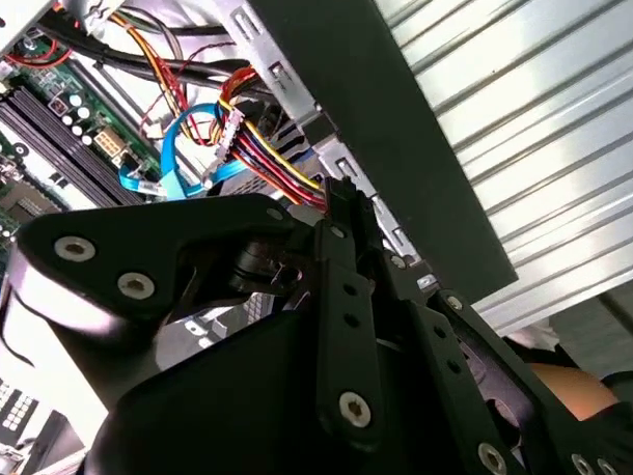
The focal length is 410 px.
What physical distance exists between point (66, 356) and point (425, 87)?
322 millimetres

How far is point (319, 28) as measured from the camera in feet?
0.467

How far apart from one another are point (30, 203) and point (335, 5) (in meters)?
0.330

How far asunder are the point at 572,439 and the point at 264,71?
146mm

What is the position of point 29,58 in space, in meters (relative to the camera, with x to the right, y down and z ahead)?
(-0.189, -0.118, 0.266)

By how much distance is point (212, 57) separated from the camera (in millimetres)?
297

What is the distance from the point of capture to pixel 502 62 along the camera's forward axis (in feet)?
1.046

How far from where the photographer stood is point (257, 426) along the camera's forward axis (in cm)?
6.4

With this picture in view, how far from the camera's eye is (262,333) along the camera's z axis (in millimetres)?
80

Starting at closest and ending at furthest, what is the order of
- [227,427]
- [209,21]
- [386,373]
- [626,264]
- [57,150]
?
1. [227,427]
2. [386,373]
3. [209,21]
4. [57,150]
5. [626,264]

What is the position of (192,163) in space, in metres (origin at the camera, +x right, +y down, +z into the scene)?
(-0.104, -0.062, 0.344)

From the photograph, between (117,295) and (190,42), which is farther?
(190,42)

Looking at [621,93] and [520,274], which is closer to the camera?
[621,93]

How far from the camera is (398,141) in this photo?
168 mm

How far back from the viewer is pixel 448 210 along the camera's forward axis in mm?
187

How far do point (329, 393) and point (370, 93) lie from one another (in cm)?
12.3

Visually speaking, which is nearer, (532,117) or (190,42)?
(190,42)

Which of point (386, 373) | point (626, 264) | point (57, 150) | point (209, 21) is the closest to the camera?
point (386, 373)

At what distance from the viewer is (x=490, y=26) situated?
0.304m

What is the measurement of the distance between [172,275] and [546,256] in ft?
1.443

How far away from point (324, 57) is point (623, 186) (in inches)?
14.64

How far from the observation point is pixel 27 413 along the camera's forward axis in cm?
37.6

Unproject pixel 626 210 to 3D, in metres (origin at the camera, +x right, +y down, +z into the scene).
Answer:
(0.304, -0.027, 0.399)
